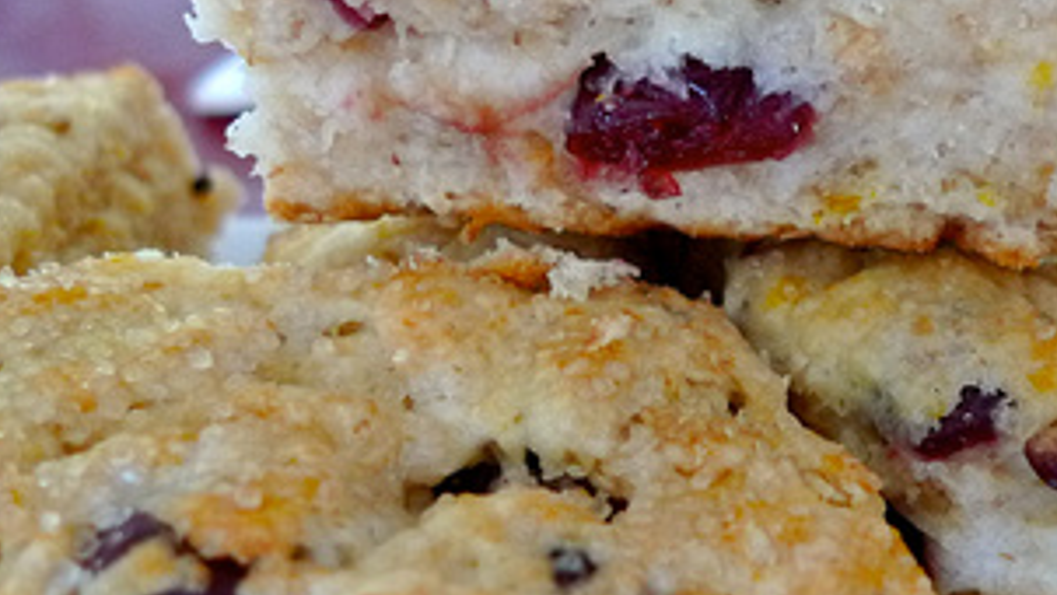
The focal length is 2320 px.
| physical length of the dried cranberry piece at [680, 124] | 0.7 inches. |
